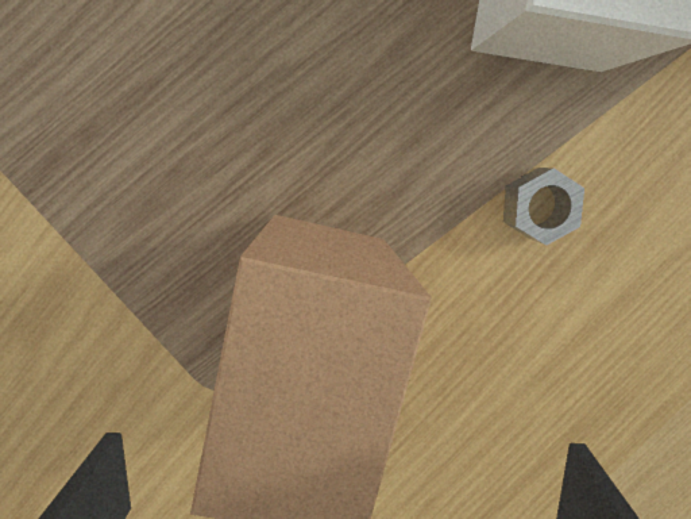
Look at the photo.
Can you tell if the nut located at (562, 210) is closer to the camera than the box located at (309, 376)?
No.
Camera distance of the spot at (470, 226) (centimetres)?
19.8 centimetres or so.
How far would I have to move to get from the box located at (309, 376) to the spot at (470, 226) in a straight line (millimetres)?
The distance is about 112 millimetres.
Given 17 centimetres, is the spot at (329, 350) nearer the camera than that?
Yes.
